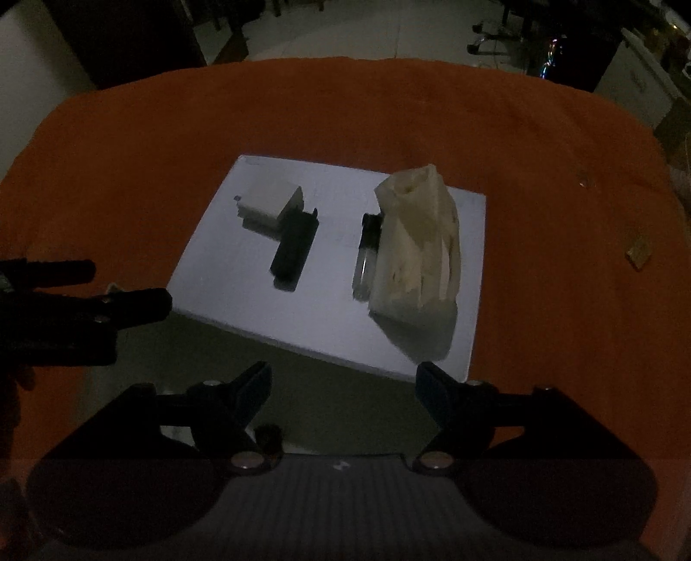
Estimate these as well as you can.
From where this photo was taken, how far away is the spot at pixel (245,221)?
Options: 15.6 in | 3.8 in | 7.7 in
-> 15.6 in
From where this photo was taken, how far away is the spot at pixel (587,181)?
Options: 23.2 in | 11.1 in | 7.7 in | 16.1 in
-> 16.1 in
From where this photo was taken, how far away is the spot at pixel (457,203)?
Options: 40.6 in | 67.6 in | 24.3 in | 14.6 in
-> 14.6 in
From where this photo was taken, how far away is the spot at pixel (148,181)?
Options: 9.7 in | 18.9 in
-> 18.9 in
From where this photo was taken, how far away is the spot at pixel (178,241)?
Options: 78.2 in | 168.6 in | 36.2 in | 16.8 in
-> 16.8 in
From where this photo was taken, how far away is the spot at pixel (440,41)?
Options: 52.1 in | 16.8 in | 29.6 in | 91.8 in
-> 52.1 in
